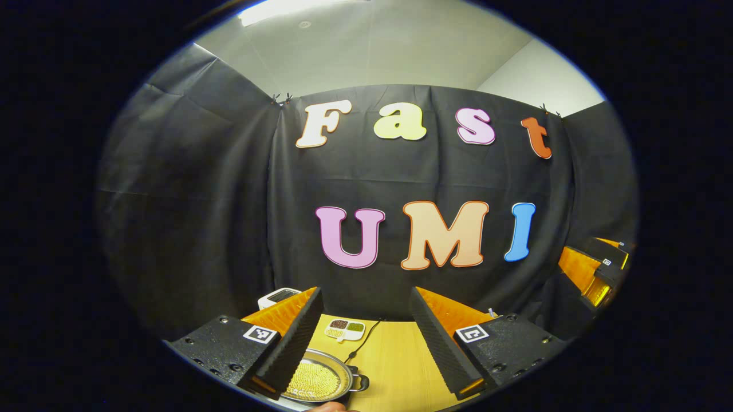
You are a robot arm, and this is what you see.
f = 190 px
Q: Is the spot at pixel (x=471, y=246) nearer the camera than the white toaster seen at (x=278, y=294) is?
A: no
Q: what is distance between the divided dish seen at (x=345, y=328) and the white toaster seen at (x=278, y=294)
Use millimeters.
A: ~324 mm
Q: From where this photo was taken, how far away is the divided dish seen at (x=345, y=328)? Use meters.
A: ~0.617 m
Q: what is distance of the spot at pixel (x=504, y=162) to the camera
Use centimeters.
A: ~71.0 cm
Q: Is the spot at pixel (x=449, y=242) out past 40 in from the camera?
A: no
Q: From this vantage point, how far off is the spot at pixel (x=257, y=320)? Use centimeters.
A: ~8.1 cm
